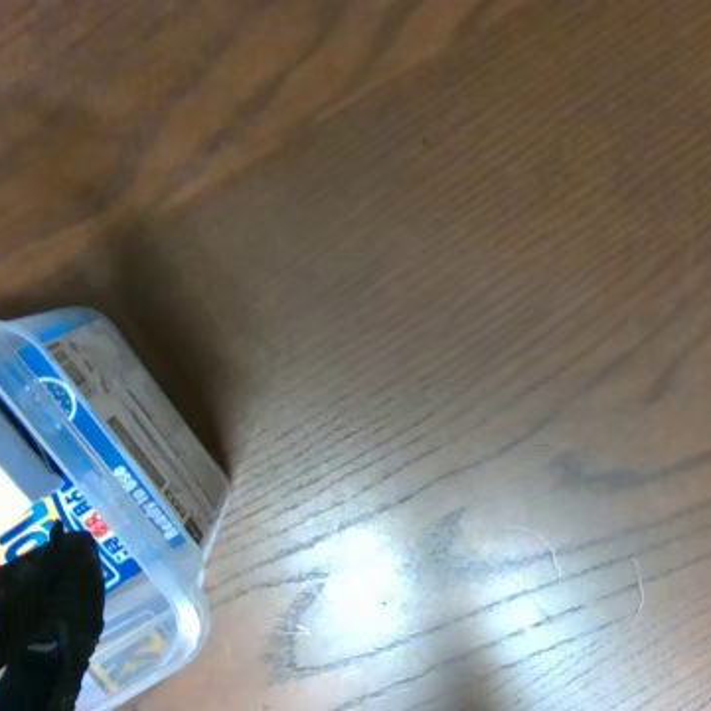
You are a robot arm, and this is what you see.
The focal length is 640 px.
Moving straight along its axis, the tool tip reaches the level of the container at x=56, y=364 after 120 millimeters.
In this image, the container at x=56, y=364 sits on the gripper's left.
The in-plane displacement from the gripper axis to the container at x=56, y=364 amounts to 122 millimeters to the left and 21 millimeters down.
